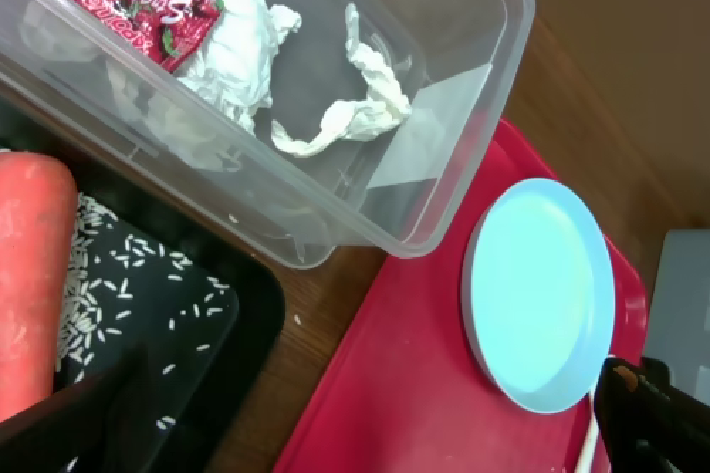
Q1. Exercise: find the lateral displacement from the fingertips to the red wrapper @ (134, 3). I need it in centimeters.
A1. left 11.6

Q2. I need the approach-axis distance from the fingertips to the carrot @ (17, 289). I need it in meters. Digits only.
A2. 0.073

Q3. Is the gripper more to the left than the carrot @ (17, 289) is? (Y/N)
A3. N

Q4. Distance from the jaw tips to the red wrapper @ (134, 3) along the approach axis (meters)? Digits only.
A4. 0.171

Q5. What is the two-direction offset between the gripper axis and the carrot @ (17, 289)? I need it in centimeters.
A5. left 13.6 / down 2.8

